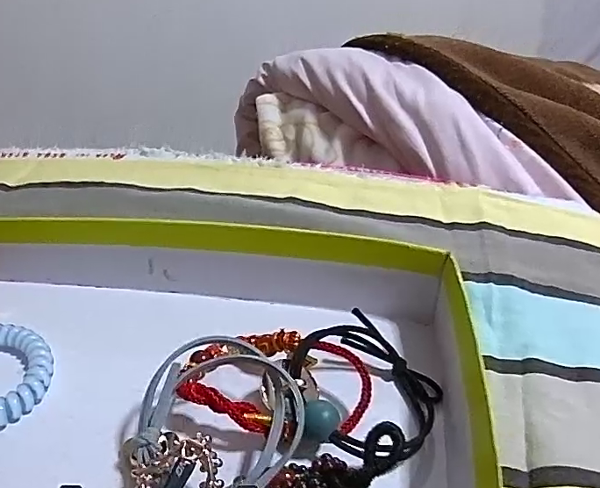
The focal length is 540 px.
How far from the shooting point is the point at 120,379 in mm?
178

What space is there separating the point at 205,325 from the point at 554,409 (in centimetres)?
13.9

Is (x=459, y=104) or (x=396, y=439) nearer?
(x=396, y=439)

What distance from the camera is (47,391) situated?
17.0 centimetres

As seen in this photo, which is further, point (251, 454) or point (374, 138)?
point (374, 138)

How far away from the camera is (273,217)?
280 mm

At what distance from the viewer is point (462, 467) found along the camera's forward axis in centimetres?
14.4

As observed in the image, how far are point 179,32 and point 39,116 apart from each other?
370mm

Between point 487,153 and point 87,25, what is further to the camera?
point 87,25

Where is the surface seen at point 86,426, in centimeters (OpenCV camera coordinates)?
(-6.9, 5.9, 15.9)

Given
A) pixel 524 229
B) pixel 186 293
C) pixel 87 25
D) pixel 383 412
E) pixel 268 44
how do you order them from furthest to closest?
pixel 268 44
pixel 87 25
pixel 524 229
pixel 186 293
pixel 383 412

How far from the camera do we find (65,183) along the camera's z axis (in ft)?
1.015

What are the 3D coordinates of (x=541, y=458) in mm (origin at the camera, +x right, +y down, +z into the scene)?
(86, 65, 161)

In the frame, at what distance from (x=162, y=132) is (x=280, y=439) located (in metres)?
1.203

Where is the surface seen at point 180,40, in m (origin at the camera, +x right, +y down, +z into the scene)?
(-0.244, -0.476, 1.167)

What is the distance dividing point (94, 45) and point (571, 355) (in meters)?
1.150

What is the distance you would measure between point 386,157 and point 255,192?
24.1cm

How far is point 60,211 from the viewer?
0.923 feet

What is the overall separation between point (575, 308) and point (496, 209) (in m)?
0.087

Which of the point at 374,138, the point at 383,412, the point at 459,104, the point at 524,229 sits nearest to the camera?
the point at 383,412

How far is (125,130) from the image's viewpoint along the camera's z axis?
1220mm

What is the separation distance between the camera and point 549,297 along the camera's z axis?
23.5 cm

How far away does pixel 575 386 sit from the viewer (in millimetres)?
189
